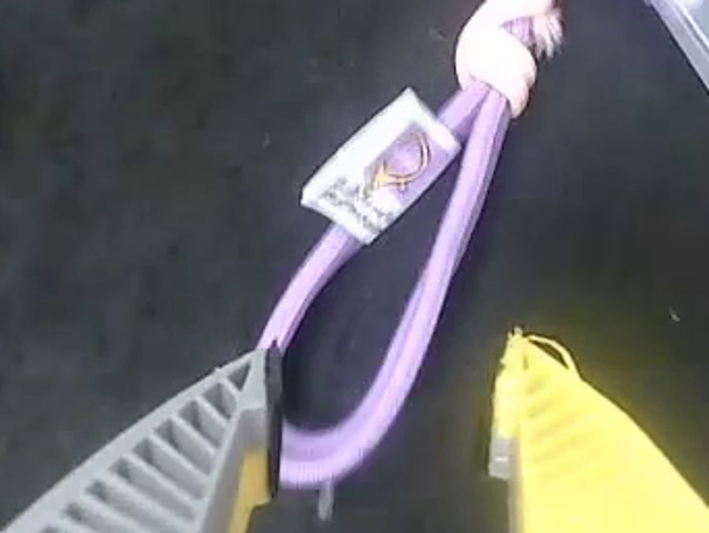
> Nearer to camera: the small white tag at (382, 181), or the surface at (260, 480)? Tell me briefly.
Should be the surface at (260, 480).
> How far is the small white tag at (382, 181) to the surface at (131, 67)? I need it in mm. A rough figure will do. Tell me briefly.
Looks like 63 mm.
> How far is the surface at (332, 44) located from the surface at (316, 349)? I need it in mm. A rough figure will do. Tell me briefly.
About 66 mm.
> I'd like the distance from the camera to the surface at (332, 44). I need it in mm. A rough figure will do. Tell me briefly.
204 mm from the camera.
> Looking at this photo, what's the depth of the surface at (36, 334)? I need it in mm. A rough figure will do. Tell me briefly.
Maybe 213 mm.
> Camera-to-surface at (100, 3) range? I need it in mm. A rough figure will do. Tell me briefly.
Looks like 211 mm.
